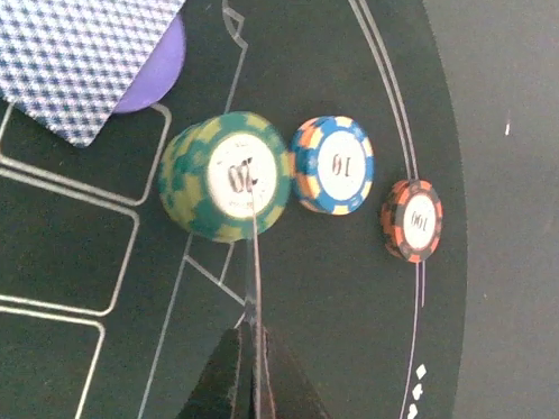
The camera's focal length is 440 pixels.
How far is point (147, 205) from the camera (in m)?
0.142
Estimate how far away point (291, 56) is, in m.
0.176
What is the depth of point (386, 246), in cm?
21.5
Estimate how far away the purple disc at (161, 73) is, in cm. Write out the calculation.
Actual span ≈ 1.1 cm
Edges: (145, 62), (174, 82)
Apparent span = √((174 - 145)² + (82 - 62)²) = 35 px
Distance from the camera = focal length × actual span / apparent span = 440 × 1.1 / 35 = 13.8 cm
